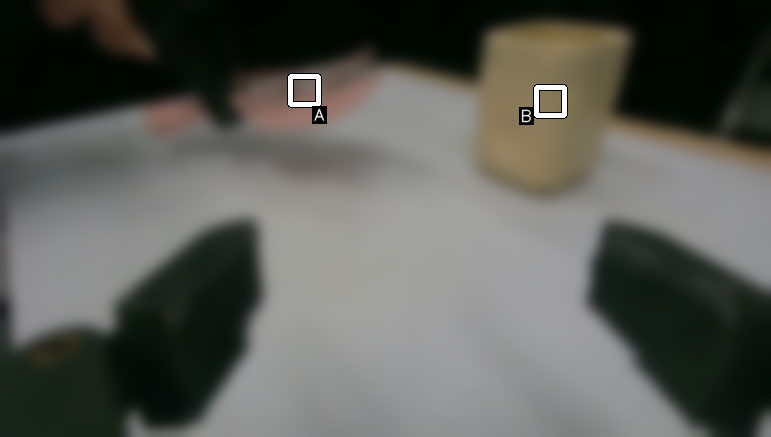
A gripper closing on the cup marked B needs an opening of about 9.8 centimetres.
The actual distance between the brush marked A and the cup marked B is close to 18.2 centimetres.
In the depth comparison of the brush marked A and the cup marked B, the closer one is the cup.
